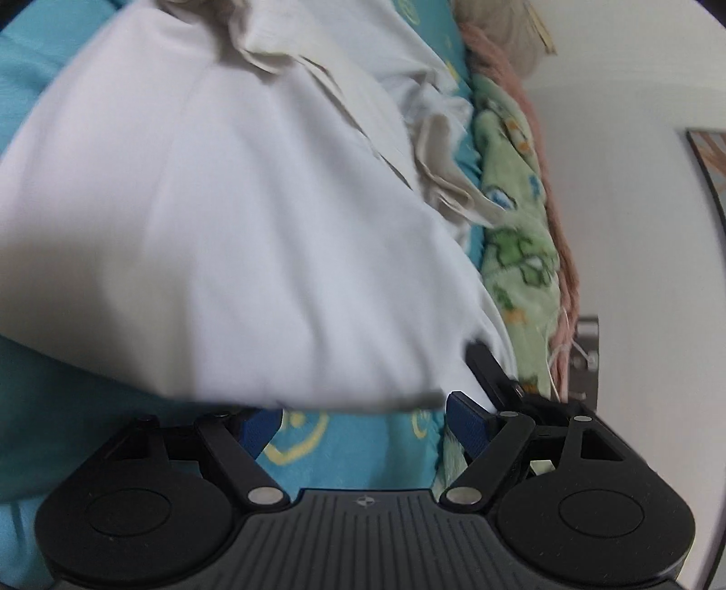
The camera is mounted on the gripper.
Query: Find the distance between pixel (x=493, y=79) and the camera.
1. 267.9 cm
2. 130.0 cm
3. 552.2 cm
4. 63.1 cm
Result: 4
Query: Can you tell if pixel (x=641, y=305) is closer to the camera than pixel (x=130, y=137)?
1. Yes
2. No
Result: 2
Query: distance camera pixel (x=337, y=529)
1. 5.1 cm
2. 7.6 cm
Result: 1
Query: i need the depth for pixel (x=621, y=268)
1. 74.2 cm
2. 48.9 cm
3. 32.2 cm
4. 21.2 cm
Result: 1
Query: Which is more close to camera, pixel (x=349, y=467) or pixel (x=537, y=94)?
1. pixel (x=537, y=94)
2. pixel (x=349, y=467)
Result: 2
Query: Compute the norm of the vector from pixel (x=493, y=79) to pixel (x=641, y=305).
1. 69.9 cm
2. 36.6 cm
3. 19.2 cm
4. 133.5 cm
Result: 1
